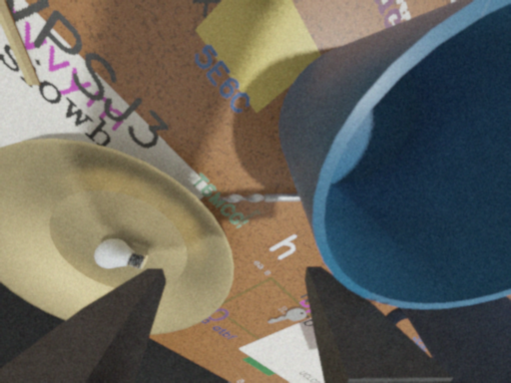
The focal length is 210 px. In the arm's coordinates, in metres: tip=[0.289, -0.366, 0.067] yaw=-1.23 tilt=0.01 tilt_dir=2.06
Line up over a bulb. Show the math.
Bulb: pixel (118, 254)
Spot straight below the gripper: (244, 192)
Error right in the image ≈ -0.100 m
Error up in the image ≈ -0.043 m
Image right, in the arm's axes = (cos(yaw), sin(yaw)) = (cos(-1.23), sin(-1.23)) = (0.334, -0.942)
Image up, in the arm's axes = (-sin(yaw), cos(yaw)) = (0.942, 0.334)
Move = error right · image right + error up · image up = -0.100 · (0.334, -0.942) + (-0.043) · (0.942, 0.334) = (-0.074, 0.080) m
New position = tip + move = (0.289, -0.366) + (-0.074, 0.080) = (0.215, -0.286) m
Distance to move = √((-0.074)² + 0.080²) = 0.109 m
Lined up before the move (within 0.02 m)? 0.109 ≥ 0.02, so no
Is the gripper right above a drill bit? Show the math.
Drill bit: pixel (260, 197)
Spot straight below the gripper: (244, 192)
Error right in the image ≈ 0.013 m
Error up in the image ≈ -0.002 m
Image right, in the arm's axes = (cos(yaw), sin(yaw)) = (cos(-1.23), sin(-1.23)) = (0.334, -0.942)
Image up, in the arm's axes = (-sin(yaw), cos(yaw)) = (0.942, 0.334)
Move = error right · image right + error up · image up = 0.013 · (0.334, -0.942) + (-0.002) · (0.942, 0.334) = (0.002, -0.013) m
New position = tip + move = (0.289, -0.366) + (0.002, -0.013) = (0.291, -0.379) m
Distance to move = √(0.002² + (-0.013)²) = 0.013 m
Lined up (within 0.02 m)? 0.013 < 0.02, so yes
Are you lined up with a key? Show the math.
Key: pixel (290, 314)
Spot straight below the gripper: (244, 192)
Error right in the image ≈ 0.045 m
Error up in the image ≈ -0.151 m
Image right, in the arm's axes = (cos(yaw), sin(yaw)) = (cos(-1.23), sin(-1.23)) = (0.334, -0.942)
Image up, in the arm's axes = (-sin(yaw), cos(yaw)) = (0.942, 0.334)
Move = error right · image right + error up · image up = 0.045 · (0.334, -0.942) + (-0.151) · (0.942, 0.334) = (-0.127, -0.093) m
New position = tip + move = (0.289, -0.366) + (-0.127, -0.093) = (0.162, -0.459) m
Distance to move = √((-0.127)² + (-0.093)²) = 0.157 m
Lined up (within 0.02 m)? 0.157 ≥ 0.02, so no
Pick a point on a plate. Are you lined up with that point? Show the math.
Plate: pixel (97, 206)
Spot straight below the gripper: (244, 192)
Error right in the image ≈ -0.116 m
Error up in the image ≈ -0.009 m
Image right, in the arm's axes = (cos(yaw), sin(yaw)) = (cos(-1.23), sin(-1.23)) = (0.334, -0.942)
Image up, in the arm's axes = (-sin(yaw), cos(yaw)) = (0.942, 0.334)
Move = error right · image right + error up · image up = -0.116 · (0.334, -0.942) + (-0.009) · (0.942, 0.334) = (-0.047, 0.106) m
New position = tip + move = (0.289, -0.366) + (-0.047, 0.106) = (0.242, -0.260) m
Distance to move = √((-0.047)² + 0.106²) = 0.116 m
Lined up (within 0.02 m)? 0.116 ≥ 0.02, so no
